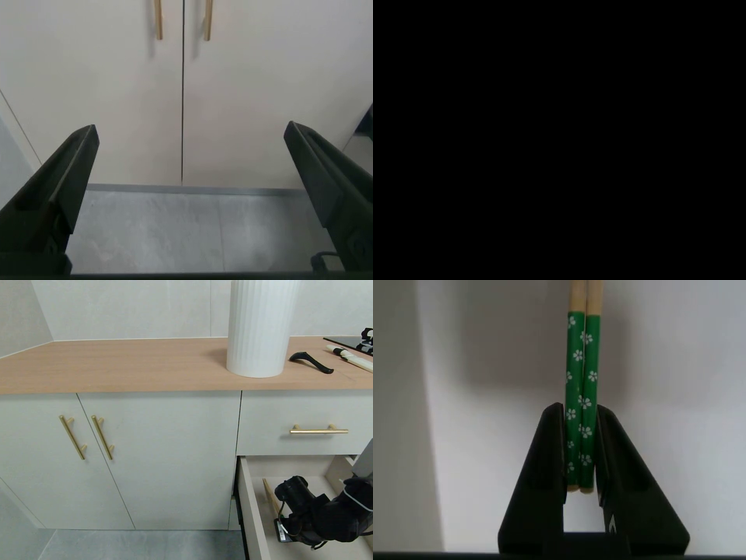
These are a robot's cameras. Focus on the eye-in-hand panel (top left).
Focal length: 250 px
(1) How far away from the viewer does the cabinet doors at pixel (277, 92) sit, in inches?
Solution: I'd say 19.9 in.
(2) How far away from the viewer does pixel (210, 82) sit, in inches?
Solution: I'd say 19.3 in.
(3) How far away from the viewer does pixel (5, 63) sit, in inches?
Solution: I'd say 17.9 in.
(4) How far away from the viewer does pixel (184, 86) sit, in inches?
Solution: I'd say 19.5 in.
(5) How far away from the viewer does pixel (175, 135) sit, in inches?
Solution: I'd say 23.2 in.
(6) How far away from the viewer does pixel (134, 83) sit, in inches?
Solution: I'd say 19.3 in.
